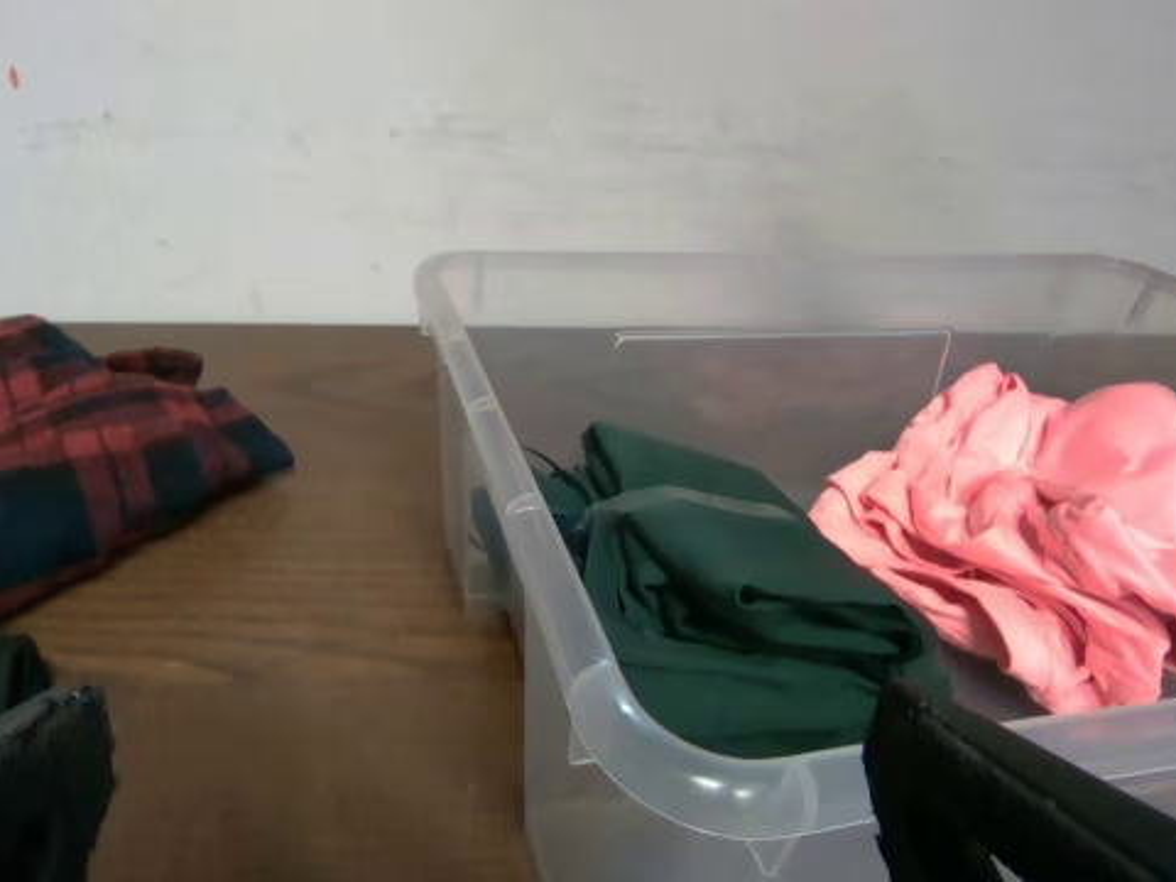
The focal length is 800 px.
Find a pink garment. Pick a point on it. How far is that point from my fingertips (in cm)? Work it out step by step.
Where the fingertips would meet: pixel (465, 725), depth ≈ 9.5 cm
Pink garment: pixel (1037, 525), depth ≈ 31.7 cm
Forward = object depth − fingertip depth = 31.7 − 9.5 = 22.2 cm
Right of the fingertips ≈ 22.8 cm
Down from the fingertips ≈ -0.1 cm
Distance = √(forward² + right² + down²) = √(22.2² + 22.8² + (-0.1)²) = 31.8 cm
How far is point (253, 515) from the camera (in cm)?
40.8
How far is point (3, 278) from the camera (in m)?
0.566
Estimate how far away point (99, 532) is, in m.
0.344
